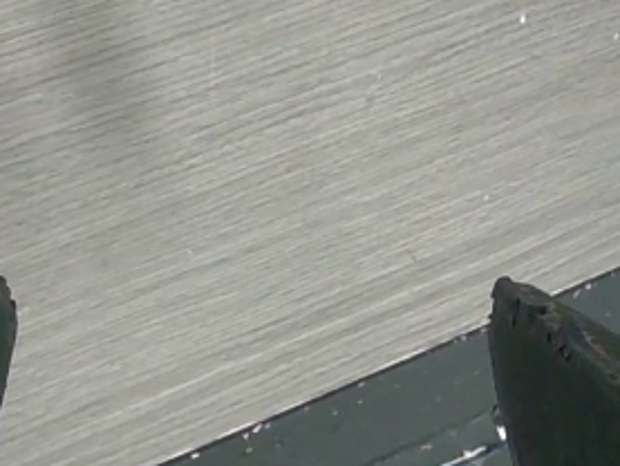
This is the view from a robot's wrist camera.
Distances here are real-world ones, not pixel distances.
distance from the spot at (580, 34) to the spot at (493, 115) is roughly 54 mm
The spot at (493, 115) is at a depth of 380 mm.
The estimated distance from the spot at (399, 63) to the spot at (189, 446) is 180 mm.
